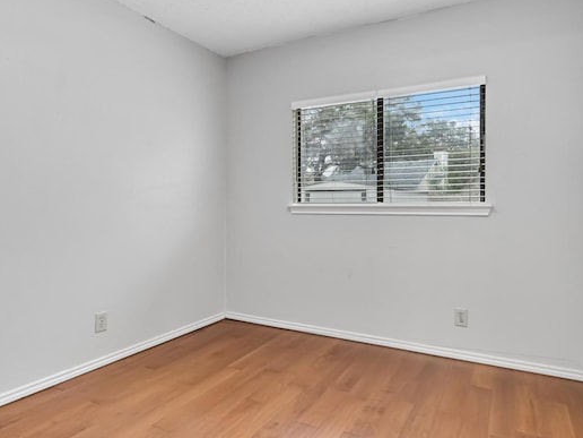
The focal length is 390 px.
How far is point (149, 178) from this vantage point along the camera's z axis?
301 cm

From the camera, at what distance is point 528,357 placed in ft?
8.26

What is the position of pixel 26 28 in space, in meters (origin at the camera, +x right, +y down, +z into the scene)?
(-1.50, -1.07, 2.23)

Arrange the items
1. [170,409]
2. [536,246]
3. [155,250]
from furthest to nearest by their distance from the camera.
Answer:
[155,250], [536,246], [170,409]

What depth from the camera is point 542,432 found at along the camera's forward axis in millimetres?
1817

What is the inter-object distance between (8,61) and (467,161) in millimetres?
2868

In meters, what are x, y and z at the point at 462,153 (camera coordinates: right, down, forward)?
(1.21, -0.46, 2.73)

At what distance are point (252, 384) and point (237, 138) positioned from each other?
87.5 inches

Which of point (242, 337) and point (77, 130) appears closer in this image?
point (77, 130)

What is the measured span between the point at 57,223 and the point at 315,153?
2.00 meters

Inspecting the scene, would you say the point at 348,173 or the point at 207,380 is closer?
the point at 207,380

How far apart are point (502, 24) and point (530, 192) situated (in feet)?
3.73

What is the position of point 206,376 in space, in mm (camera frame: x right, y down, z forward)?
(-546, 1006, 2509)

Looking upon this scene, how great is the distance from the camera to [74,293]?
249cm

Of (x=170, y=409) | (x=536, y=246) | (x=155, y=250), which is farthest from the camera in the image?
(x=155, y=250)

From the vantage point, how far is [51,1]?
234 centimetres

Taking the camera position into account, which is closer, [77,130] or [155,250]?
[77,130]

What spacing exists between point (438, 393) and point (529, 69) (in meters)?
2.10

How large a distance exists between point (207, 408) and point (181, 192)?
1.78 m

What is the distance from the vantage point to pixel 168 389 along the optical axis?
232 cm

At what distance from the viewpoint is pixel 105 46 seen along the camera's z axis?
2668mm

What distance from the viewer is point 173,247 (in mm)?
3241

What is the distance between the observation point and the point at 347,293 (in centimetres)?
317
